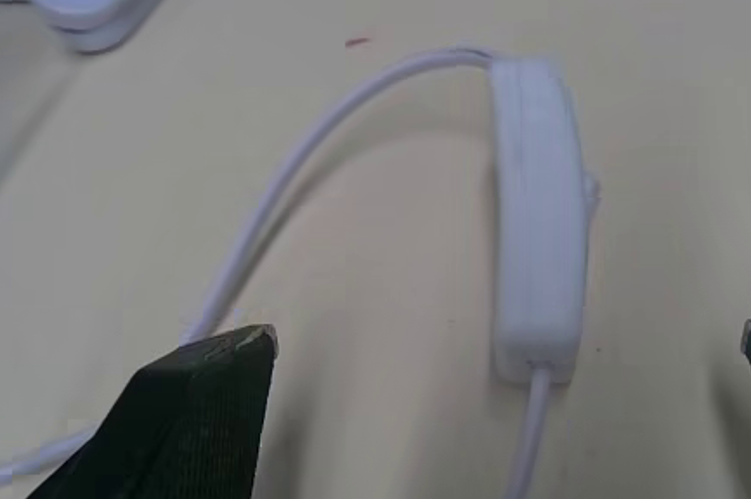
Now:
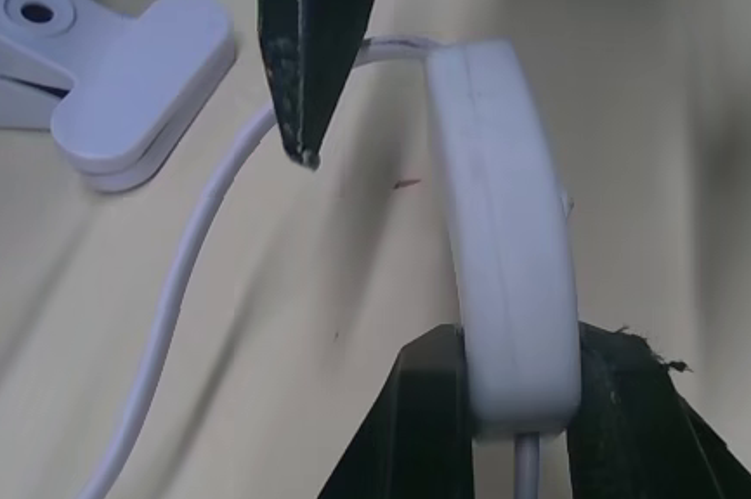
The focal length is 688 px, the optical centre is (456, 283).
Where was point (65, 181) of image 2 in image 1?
[47, 44]
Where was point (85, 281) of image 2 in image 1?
[61, 127]
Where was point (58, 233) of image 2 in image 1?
[38, 88]
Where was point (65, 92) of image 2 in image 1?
out of view
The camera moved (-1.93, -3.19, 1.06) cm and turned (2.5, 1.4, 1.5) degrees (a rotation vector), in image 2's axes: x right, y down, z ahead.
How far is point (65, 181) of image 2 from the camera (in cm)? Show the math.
In image 1: (47, 44)
Lens distortion: small
With the camera's turn undone = (47, 44) rotated by (-2.5, -1.4, -1.5) degrees = (24, 85)
Parallax in y = 85 - 181 = -96 px
Pixels from centre = 85 - 283 = -198 px
Depth = (focal length * move down - pixels from centre * move ahead) / parallax = (688 * (-3.19) - (-198) * 1.06) / (-96) = (-2194.72 - (-209.88)) / (-96) = -1984.84 / (-96) = 20.7 cm
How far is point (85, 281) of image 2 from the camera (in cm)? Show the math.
In image 1: (61, 127)
Lens distortion: small
With the camera's turn undone = (61, 127) rotated by (-2.5, -1.4, -1.5) degrees = (38, 167)
Parallax in y = 167 - 281 = -114 px
Pixels from centre = 167 - 283 = -116 px
Depth = (focal length * move down - pixels from centre * move ahead) / parallax = (688 * (-3.19) - (-116) * 1.06) / (-114) = (-2194.72 - (-122.96)) / (-114) = -2071.76 / (-114) = 18.2 cm
